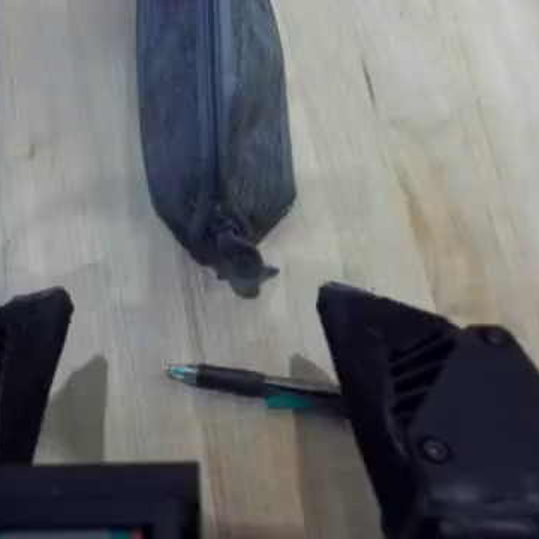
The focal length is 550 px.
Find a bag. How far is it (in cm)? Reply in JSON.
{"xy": [211, 89], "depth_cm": 23.8}
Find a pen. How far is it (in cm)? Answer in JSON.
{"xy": [289, 394], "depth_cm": 27.7}
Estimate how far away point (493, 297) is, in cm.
30.4
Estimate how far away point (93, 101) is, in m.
0.333
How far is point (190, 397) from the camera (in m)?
0.283
